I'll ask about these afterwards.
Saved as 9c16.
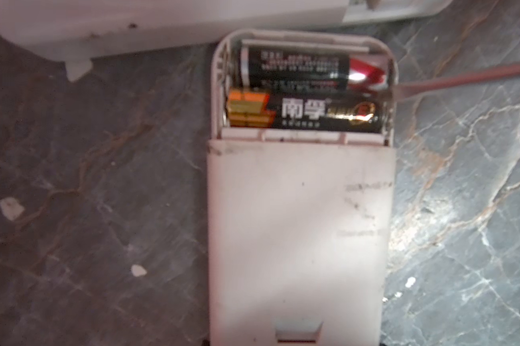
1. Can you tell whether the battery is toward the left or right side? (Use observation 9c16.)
Right.
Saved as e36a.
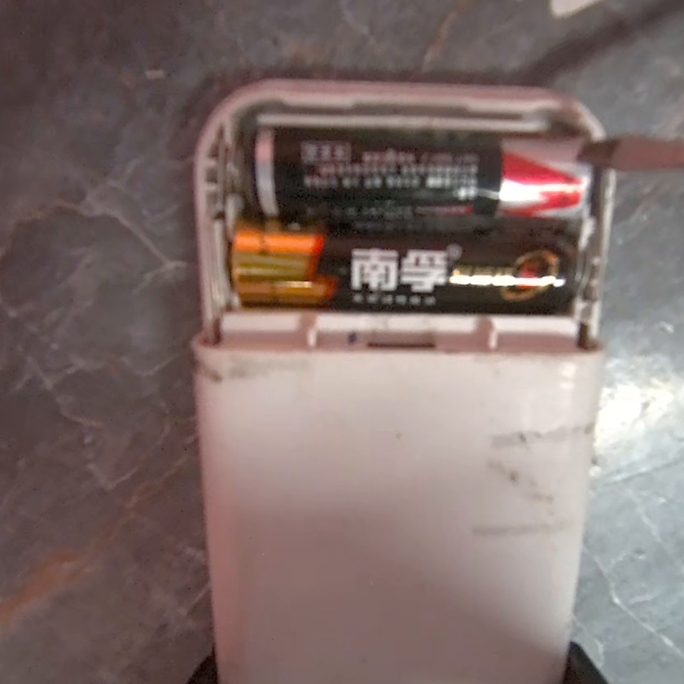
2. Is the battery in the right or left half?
Right.
